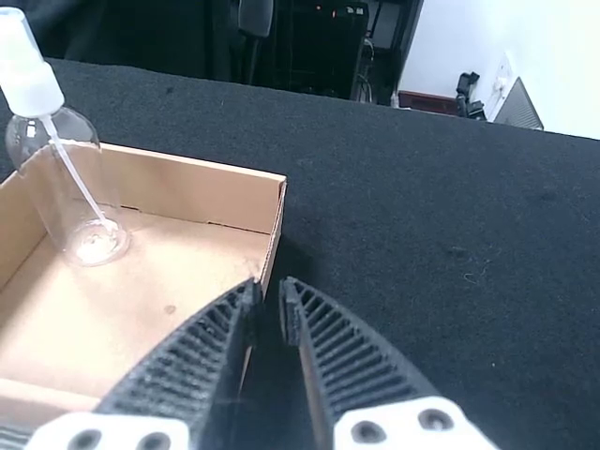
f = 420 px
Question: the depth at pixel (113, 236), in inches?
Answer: Maybe 10.5 inches.

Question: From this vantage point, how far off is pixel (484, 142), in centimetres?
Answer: I'd estimate 37.2 centimetres.

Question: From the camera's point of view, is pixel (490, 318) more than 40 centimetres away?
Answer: no

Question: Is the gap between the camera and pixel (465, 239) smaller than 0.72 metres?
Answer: yes

